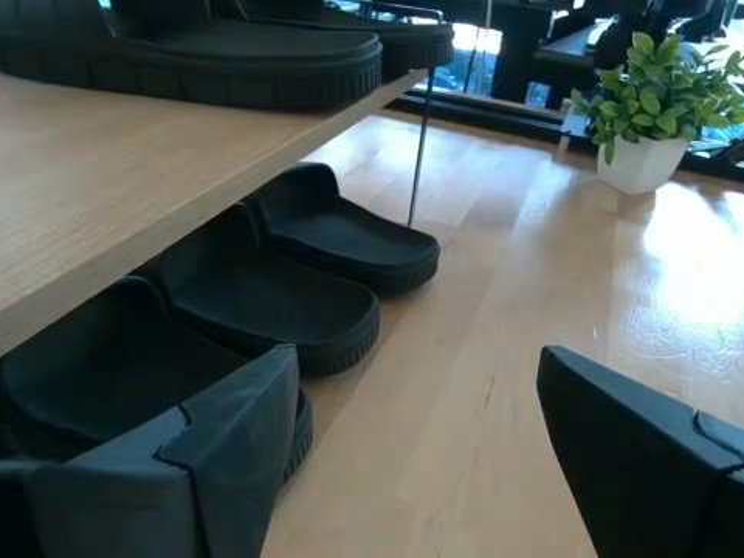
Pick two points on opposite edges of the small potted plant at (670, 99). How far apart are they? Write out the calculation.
Actual size ≈ 11.7 cm
Edge pixels: (631, 45), (697, 136)
Size in the image = √((697 - 631)² + (136 - 45)²) = 112 px
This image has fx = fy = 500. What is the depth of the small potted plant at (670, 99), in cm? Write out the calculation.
Distance = focal length × actual size / size in the image = 500 × 11.7 / 112 = 52.2 cm
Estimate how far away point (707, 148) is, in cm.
66.5
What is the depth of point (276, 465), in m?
0.091
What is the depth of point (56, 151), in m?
0.208
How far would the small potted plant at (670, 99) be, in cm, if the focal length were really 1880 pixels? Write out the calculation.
Distance = focal length × actual size / size in the image = 1880 × 11.7 / 112 = 196.4 cm
